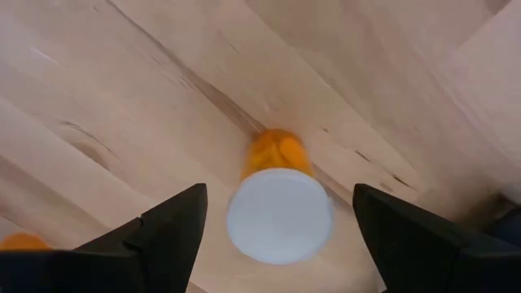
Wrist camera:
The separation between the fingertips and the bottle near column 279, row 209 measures 0.7 cm.
